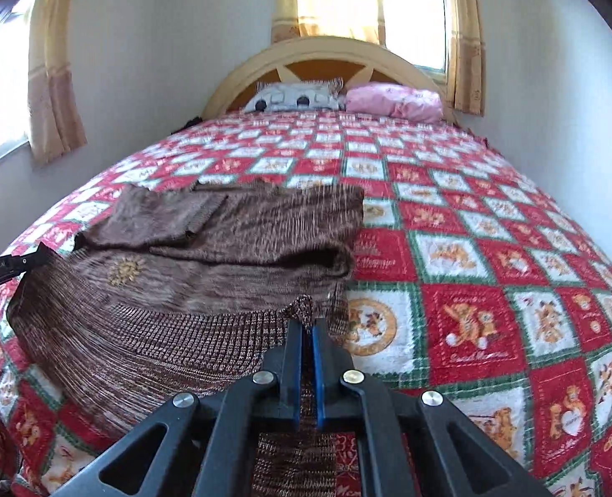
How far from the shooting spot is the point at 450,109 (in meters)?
1.357

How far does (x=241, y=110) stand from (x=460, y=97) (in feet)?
4.874

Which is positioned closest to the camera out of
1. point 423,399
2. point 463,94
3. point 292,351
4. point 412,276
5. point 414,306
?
point 423,399

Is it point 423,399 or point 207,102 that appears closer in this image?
point 423,399

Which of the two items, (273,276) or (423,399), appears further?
(273,276)

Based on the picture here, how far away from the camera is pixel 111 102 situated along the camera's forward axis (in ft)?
3.910

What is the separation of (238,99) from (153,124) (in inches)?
30.00

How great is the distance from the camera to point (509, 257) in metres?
0.233

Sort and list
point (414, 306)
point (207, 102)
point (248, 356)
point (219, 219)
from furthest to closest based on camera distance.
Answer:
1. point (207, 102)
2. point (219, 219)
3. point (414, 306)
4. point (248, 356)

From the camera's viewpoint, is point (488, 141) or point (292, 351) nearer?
point (292, 351)

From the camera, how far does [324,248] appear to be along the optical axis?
20.8 cm

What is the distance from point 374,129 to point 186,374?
3.109 feet

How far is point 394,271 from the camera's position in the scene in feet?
0.722

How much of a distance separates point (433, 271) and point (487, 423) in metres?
0.145

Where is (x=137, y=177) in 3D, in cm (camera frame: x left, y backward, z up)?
(42.9, -53.8, 18.7)

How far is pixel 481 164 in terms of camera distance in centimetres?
59.5

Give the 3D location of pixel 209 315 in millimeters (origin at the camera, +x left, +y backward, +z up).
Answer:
(75, -186, -52)

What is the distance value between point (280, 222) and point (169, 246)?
0.434 feet

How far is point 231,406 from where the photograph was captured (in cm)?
6.0

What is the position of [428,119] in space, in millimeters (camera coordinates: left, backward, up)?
(-637, -1107, 677)

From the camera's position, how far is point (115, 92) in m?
1.192

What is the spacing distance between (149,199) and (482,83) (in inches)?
78.37

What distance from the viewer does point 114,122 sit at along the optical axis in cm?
127.5
